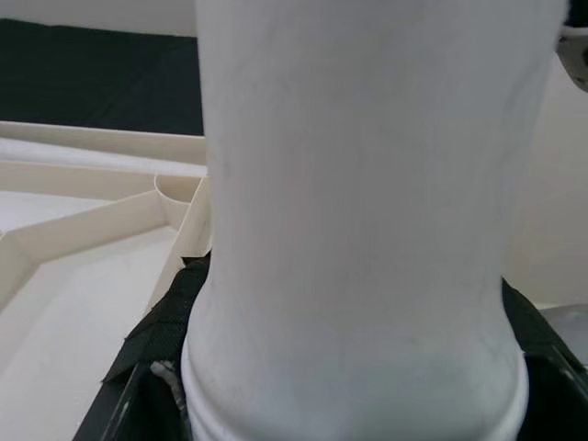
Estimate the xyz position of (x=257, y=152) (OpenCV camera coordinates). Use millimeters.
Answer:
(-6, -11, 59)

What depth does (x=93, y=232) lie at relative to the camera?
272mm

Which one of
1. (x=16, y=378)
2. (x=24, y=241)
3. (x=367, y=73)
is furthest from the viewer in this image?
(x=24, y=241)

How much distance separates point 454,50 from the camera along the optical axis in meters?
0.052

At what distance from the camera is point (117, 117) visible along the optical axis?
0.376 metres

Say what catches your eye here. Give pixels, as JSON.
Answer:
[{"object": "tabletop", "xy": [78, 322]}]

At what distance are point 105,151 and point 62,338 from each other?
14.7cm

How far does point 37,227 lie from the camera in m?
0.256

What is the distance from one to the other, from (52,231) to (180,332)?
247 millimetres

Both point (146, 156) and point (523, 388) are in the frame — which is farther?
point (146, 156)

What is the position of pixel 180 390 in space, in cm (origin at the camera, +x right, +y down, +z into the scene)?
(-1.9, 2.8, 6.2)

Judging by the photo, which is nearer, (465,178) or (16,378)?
(465,178)

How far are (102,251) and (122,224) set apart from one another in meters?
0.024

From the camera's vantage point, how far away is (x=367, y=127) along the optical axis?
5.4 centimetres

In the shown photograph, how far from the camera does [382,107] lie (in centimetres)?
5.3

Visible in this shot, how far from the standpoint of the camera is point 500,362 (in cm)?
6.3

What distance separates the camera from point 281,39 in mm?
53
